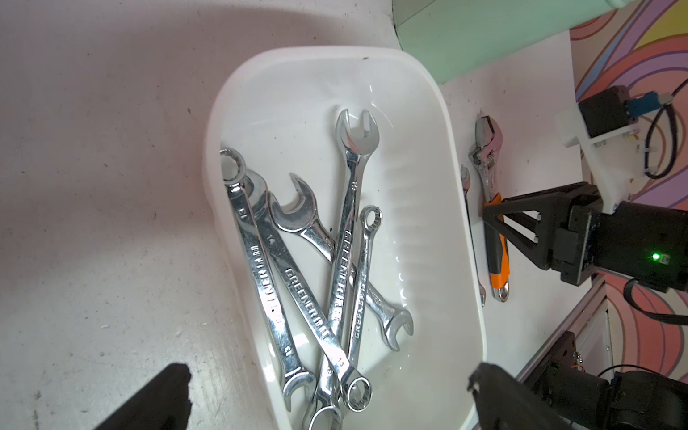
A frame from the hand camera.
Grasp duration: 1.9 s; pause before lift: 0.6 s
how much farther is point (373,246) compared to point (79,280)
Give it in cm. The extra depth of point (373,246) over point (79,280) is 11.4 cm.
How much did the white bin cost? I can't tell the bin's price from the photo.
Figure out whether point (165,191) or the storage box @ (454,171) is nearer the camera. Between the storage box @ (454,171) and point (165,191), the lens is nearest to point (165,191).
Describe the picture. A white plastic bin holding several shiny metal wrenches sits on a pale surface, with an adjustable wrench and black robot gripper parts to its right.
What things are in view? In view are a white bin, metal wrenches, an orange-handled adjustable wrench, a pale green object, black gripper parts, cables and a colorful swirled pattern.
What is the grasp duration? The grasp duration is 1.9 s.
Please estimate how far point (434,193) lies from the storage box @ (454,171). Give it in cm. Taking depth into account, point (434,193) and the storage box @ (454,171) are 2.2 cm apart.
